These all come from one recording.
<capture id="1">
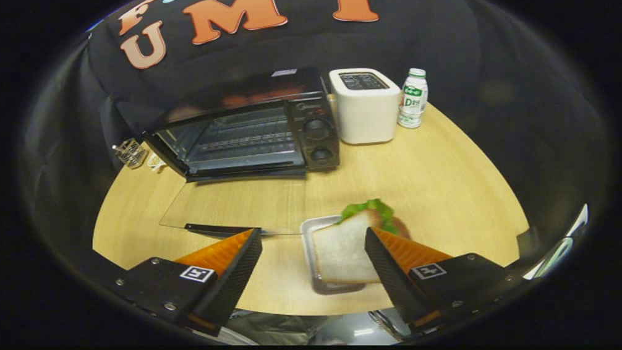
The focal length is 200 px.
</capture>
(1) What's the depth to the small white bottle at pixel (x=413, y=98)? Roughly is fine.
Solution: 38 centimetres
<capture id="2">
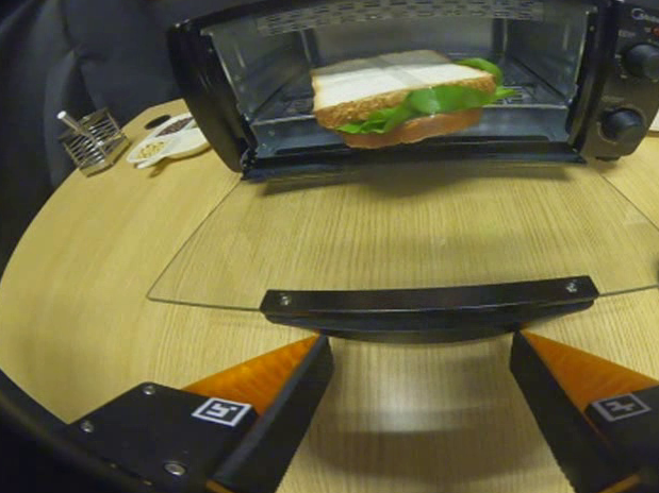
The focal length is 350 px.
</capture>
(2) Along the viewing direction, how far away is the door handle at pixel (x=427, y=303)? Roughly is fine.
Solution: 17 centimetres
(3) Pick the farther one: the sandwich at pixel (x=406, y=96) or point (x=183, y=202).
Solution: point (x=183, y=202)
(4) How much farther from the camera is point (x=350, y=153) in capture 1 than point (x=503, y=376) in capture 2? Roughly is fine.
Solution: 26 centimetres
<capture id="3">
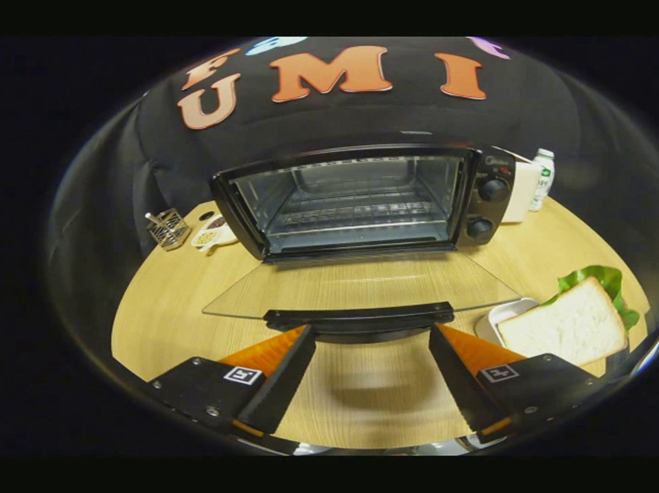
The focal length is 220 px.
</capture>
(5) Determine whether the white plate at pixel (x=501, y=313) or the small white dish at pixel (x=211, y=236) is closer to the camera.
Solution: the white plate
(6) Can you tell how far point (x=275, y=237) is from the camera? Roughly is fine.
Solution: 35 centimetres
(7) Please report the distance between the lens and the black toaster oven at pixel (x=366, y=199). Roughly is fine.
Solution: 42 centimetres
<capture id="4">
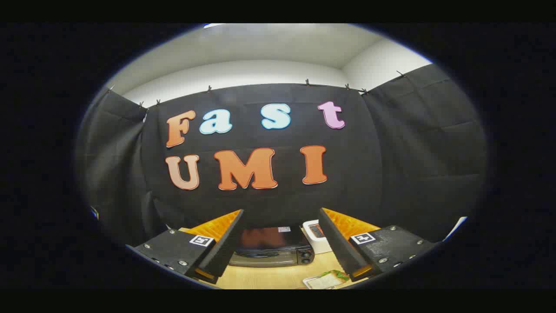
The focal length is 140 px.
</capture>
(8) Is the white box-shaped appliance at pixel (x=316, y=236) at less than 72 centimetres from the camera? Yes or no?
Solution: yes
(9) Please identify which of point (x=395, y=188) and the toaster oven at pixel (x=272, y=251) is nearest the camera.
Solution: the toaster oven at pixel (x=272, y=251)
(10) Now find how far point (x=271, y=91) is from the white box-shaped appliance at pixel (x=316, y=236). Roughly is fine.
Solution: 99 centimetres
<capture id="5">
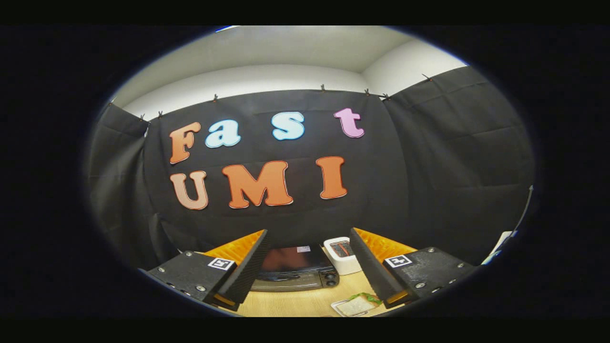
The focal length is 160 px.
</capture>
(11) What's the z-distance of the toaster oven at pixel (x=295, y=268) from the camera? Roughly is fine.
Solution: 43 centimetres
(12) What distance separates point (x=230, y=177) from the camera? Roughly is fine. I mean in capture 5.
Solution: 77 centimetres
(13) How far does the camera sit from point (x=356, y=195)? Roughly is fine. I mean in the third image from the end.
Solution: 43 centimetres
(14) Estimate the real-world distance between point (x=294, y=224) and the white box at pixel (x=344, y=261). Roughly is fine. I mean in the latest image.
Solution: 41 centimetres
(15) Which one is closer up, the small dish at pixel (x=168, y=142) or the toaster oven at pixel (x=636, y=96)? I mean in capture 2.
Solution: the toaster oven
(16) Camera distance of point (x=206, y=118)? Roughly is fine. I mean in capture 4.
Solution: 79 centimetres
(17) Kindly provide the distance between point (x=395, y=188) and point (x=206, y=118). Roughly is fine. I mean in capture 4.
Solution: 141 centimetres
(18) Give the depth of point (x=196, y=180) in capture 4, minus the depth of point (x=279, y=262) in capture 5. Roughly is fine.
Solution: 31 centimetres
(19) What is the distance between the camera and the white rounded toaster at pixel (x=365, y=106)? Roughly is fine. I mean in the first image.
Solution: 35 centimetres
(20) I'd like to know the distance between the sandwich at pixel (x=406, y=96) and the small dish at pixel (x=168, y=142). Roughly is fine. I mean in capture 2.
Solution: 39 centimetres
